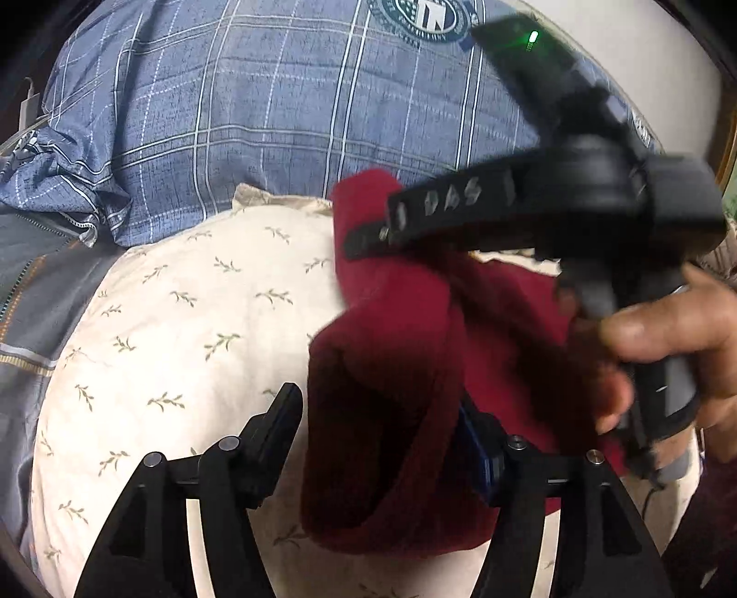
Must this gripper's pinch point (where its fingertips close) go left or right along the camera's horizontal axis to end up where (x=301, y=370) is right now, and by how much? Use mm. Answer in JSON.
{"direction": "left", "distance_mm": 43}

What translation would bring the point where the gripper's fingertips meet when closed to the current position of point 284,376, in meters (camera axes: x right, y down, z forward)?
(-0.053, 0.005, 0.037)

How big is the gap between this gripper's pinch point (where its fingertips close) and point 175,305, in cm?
16.0

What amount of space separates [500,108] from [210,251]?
1.345 ft

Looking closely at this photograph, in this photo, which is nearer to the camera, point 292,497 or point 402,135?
point 292,497

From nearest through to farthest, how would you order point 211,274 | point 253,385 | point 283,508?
point 283,508 < point 253,385 < point 211,274

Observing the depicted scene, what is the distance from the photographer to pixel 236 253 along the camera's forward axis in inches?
8.97

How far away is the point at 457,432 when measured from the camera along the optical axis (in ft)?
0.309

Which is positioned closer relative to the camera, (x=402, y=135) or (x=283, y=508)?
(x=283, y=508)

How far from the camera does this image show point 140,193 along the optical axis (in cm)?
23.8

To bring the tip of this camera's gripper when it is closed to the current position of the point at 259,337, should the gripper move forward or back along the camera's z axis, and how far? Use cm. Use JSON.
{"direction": "forward", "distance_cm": 5.0}

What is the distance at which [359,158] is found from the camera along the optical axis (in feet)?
0.965

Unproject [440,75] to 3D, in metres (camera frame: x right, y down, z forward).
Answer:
(0.090, -0.303, 0.261)

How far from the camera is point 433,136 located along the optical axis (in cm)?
30.1

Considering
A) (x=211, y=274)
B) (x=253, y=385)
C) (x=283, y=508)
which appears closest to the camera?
(x=283, y=508)

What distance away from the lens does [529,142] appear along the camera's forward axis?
0.328 m

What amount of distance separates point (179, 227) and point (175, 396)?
0.784 feet

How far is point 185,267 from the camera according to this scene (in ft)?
0.675

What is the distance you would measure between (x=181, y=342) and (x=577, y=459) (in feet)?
0.713

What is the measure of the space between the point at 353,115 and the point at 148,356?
12.17 inches

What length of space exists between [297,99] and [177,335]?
27.0cm

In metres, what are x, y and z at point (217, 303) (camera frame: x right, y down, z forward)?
(-0.113, -0.006, 0.189)

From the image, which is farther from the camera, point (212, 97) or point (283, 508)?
point (212, 97)

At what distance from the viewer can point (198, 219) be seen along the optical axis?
0.285 meters

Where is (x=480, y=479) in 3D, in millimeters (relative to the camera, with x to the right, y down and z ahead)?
(33, 50, 70)

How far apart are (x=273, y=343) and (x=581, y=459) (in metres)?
0.178

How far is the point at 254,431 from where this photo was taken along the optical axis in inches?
3.14
